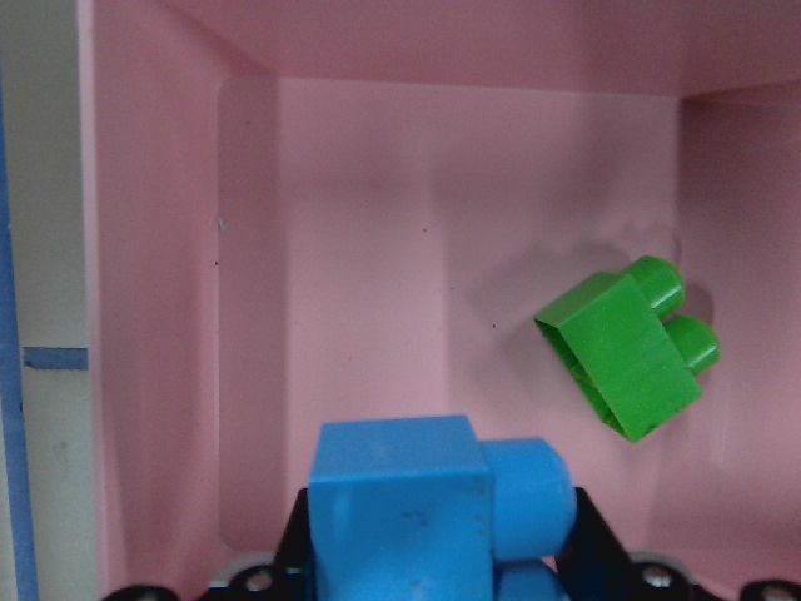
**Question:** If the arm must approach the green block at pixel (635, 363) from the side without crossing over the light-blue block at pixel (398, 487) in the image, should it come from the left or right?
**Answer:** right

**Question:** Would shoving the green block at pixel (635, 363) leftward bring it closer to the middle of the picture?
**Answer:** yes

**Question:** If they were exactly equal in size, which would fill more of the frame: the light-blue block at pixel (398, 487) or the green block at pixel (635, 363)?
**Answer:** the light-blue block

